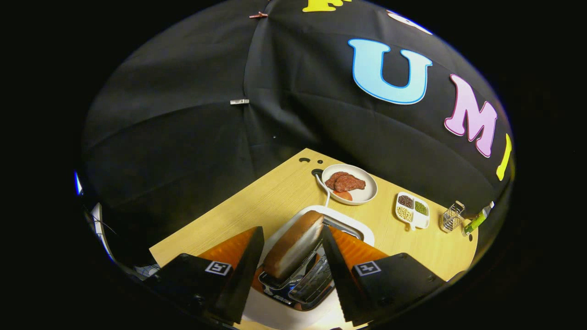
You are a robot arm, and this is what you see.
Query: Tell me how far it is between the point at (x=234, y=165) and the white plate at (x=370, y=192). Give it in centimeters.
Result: 65.2
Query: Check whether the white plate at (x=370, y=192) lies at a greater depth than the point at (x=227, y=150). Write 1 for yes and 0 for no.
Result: 0
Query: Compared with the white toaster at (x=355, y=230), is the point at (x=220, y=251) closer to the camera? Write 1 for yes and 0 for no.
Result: 1
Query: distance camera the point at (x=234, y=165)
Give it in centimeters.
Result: 74.0
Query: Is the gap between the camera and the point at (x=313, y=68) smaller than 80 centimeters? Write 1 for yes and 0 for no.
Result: 1
